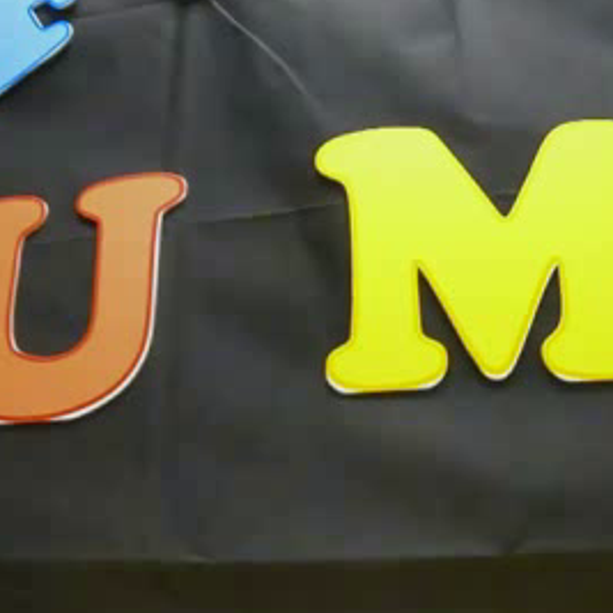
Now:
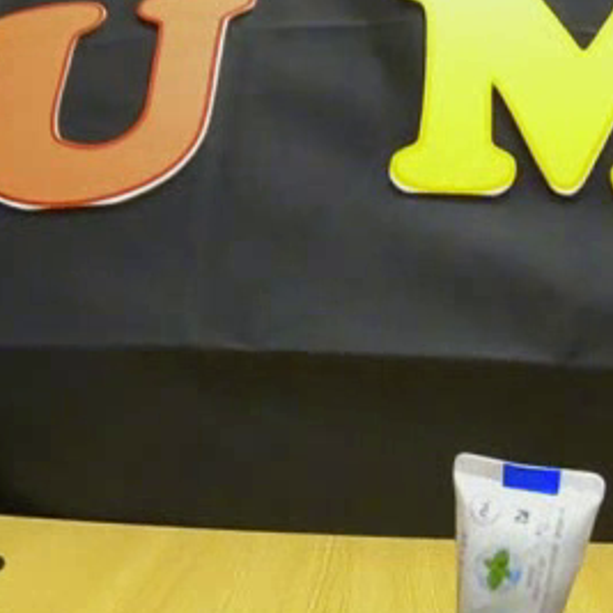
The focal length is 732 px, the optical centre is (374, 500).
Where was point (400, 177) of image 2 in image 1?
[337, 379]
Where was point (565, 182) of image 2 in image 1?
[497, 366]
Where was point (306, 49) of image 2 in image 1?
[238, 241]
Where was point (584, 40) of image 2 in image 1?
[504, 204]
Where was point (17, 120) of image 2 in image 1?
out of view
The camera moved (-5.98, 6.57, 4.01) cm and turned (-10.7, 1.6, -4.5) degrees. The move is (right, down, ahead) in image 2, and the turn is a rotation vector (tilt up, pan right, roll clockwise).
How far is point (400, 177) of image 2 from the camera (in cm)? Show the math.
In image 1: (337, 379)
Lens distortion: too large to triangulate
Depth ≈ 56.4 cm
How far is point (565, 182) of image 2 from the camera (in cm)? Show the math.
In image 1: (497, 366)
Lens distortion: too large to triangulate
Depth ≈ 56.2 cm
